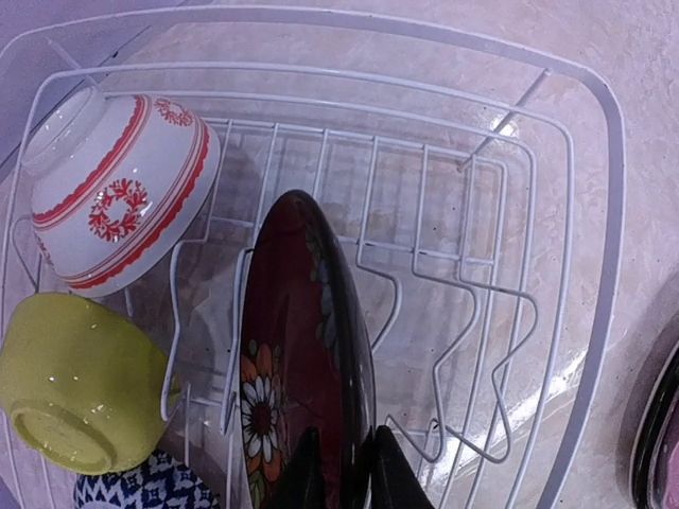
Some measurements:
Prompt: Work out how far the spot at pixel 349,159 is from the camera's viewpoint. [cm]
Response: The depth is 23.4cm.

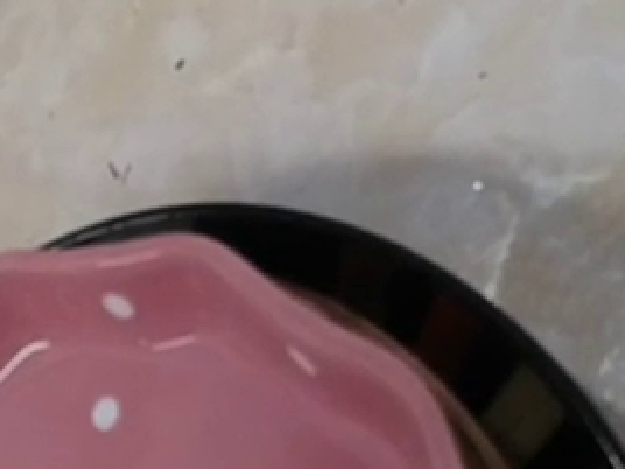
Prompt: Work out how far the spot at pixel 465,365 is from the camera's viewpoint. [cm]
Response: The depth is 19.3cm.

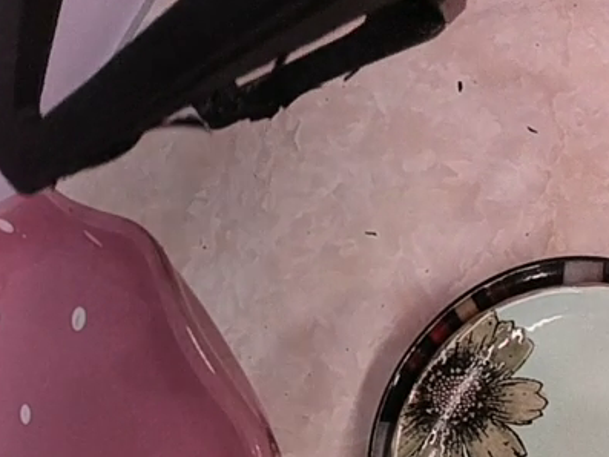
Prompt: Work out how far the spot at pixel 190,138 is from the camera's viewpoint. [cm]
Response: The depth is 47.7cm.

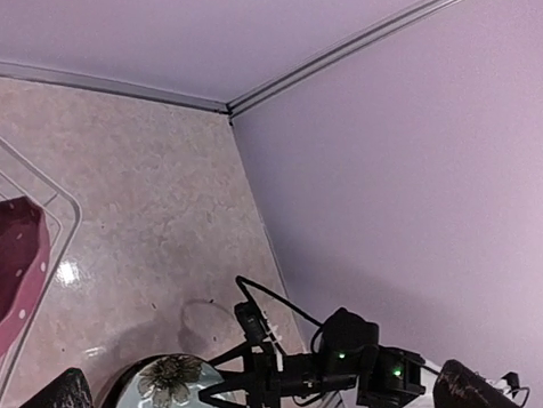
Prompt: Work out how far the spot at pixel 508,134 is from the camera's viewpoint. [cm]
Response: The depth is 70.4cm.

